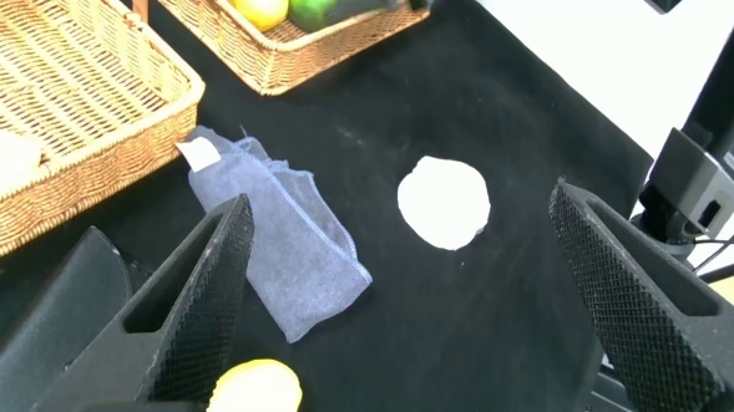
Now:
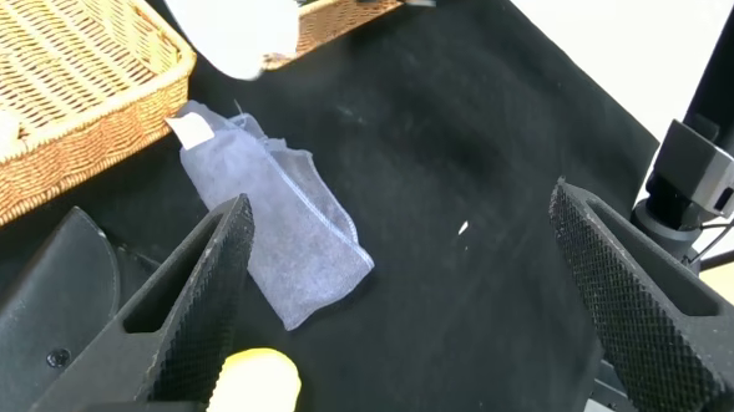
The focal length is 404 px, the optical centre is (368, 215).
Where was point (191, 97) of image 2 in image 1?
[199, 123]
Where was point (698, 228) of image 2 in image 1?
[691, 242]
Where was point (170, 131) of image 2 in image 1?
[179, 154]
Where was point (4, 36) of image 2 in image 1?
[28, 70]
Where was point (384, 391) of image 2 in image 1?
[382, 402]
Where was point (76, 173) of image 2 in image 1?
[92, 195]
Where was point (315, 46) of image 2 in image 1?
[316, 73]
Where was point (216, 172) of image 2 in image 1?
[222, 192]
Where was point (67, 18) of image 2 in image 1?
[86, 51]
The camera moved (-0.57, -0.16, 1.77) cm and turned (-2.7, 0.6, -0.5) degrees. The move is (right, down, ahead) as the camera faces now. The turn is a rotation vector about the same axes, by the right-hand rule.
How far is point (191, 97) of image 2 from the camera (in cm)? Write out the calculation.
Same point in image 1: (199, 123)
Lens distortion: small
Without the rotation = (199, 123) rotated by (2.7, -0.6, 0.5) degrees = (193, 101)
Disparity in y = 101 - 97 = 4 px, too small to triangulate
Depth ≈ 37.6 cm
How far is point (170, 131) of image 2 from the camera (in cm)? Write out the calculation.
Same point in image 1: (179, 154)
Lens distortion: small
Without the rotation = (179, 154) rotated by (2.7, -0.6, 0.5) degrees = (173, 132)
Disparity in x = 173 - 170 = 3 px, too small to triangulate
Depth ≈ 34.9 cm
